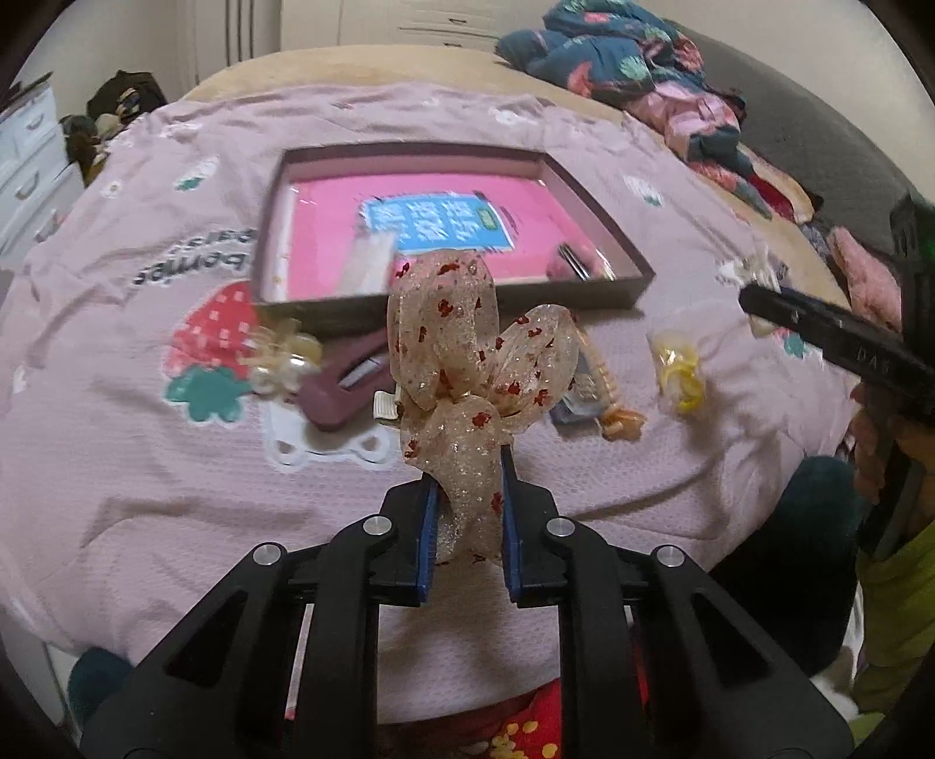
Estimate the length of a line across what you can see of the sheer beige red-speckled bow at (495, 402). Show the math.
Real size ≈ 5.6 cm
Edge pixels: (402, 409), (560, 398)
Apparent size = √((560 − 402)² + (409 − 398)²) = 158 px
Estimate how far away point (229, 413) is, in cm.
17.1
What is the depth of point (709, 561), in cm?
19.0
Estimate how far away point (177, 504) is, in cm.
13.6
